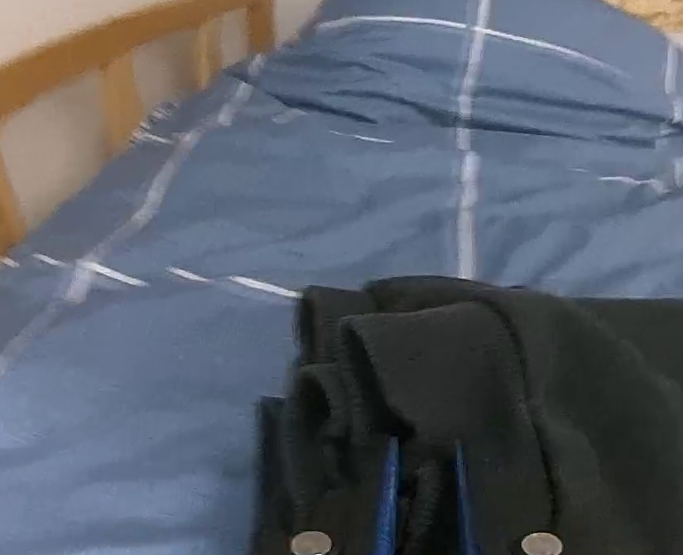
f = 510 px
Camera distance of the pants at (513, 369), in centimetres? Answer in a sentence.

The distance from the camera to the pants at (513, 369) is 13.6cm.

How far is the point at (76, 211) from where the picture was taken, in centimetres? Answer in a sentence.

Along the camera's viewing axis, the point at (76, 211) is 51.0cm out.

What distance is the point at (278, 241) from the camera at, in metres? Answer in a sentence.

From the lens, the point at (278, 241) is about 0.442m away.

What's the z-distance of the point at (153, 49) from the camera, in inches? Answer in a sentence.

The camera sees the point at (153, 49) at a depth of 29.2in.

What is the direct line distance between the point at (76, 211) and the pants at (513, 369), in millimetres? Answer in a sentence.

The Euclidean distance from the point at (76, 211) to the pants at (513, 369) measures 518mm.

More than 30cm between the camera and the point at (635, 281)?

yes

